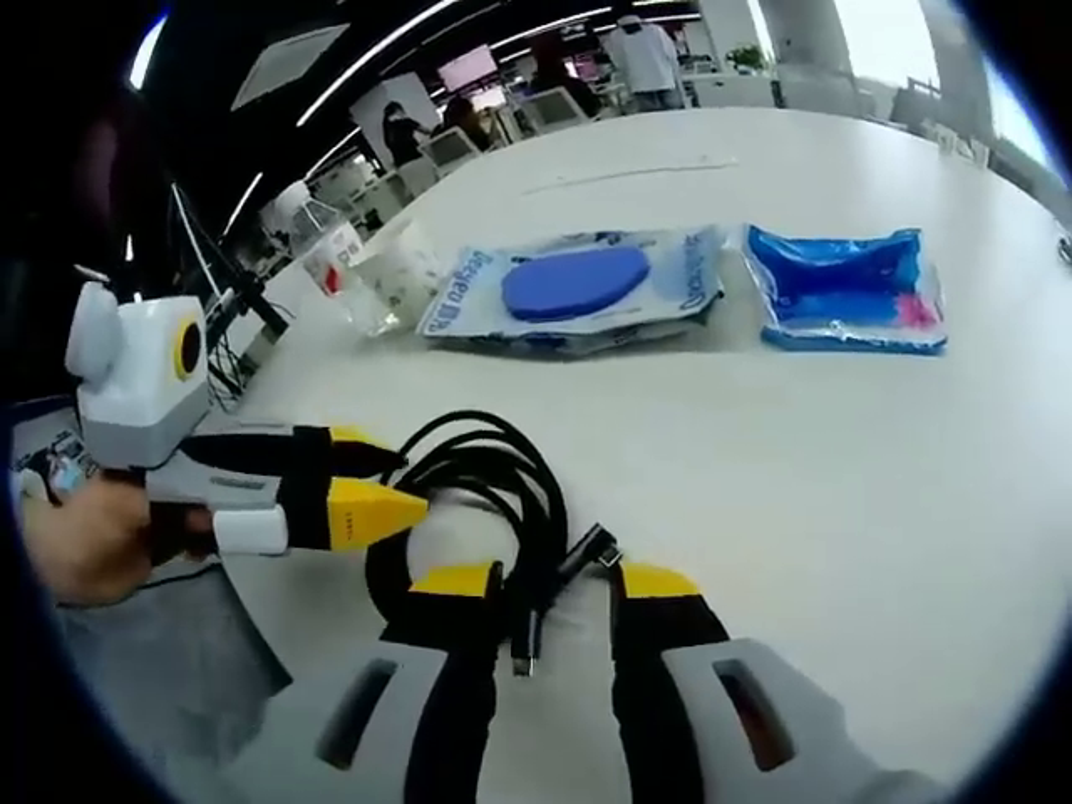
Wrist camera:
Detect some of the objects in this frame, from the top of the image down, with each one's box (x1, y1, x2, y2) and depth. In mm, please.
office chair: [519, 87, 590, 134]; 1887 mm
office chair: [420, 127, 481, 178]; 2159 mm
clear plastic bottle: [276, 183, 399, 337]; 232 mm
wet wipes package: [419, 226, 725, 355]; 210 mm

